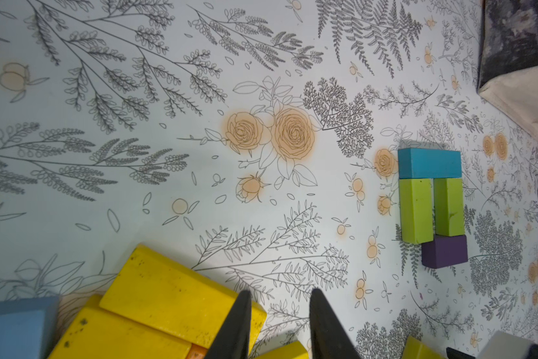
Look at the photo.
**Checking: how far is the light blue block at column 423, row 163 from my camera right now? Tell me briefly.**
Around 8.7 inches.

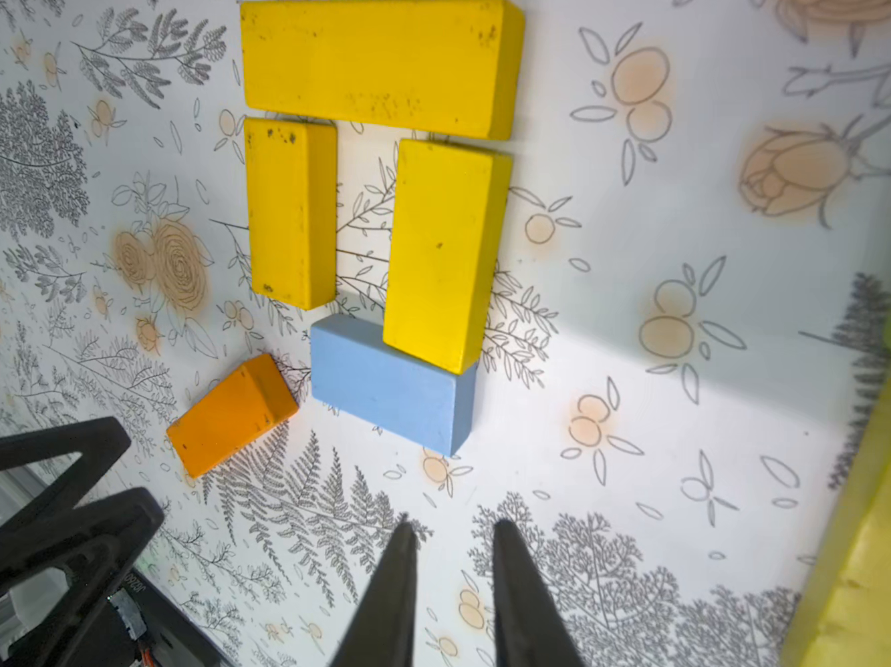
**Checking: how far is the light blue block at column 382, row 385 from my camera right now? Tell me briefly.**
Around 5.9 inches.

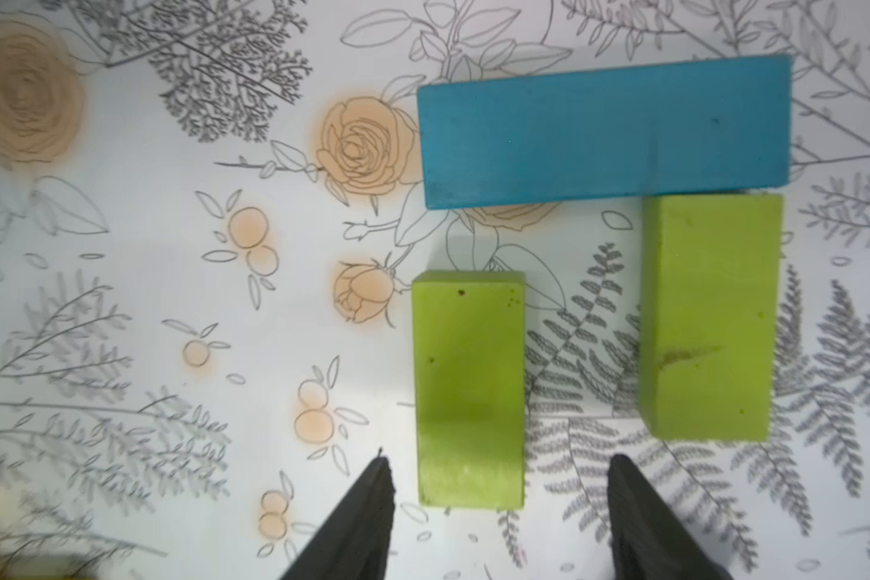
**Checking: how far is the lime green block at column 466, row 306 from my camera right now? Tell me briefly.**
Around 4.1 inches.

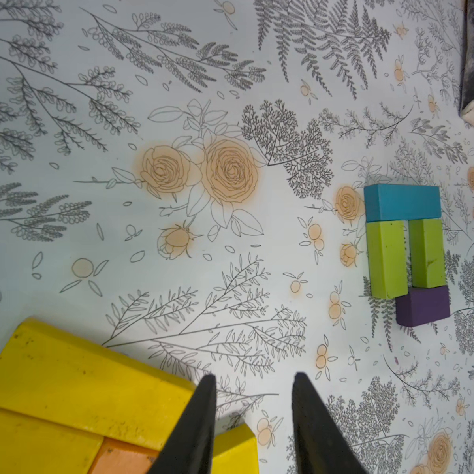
**Checking: how far is the orange block at column 126, row 458 from my camera right now? Tell me briefly.**
Around 5.0 inches.

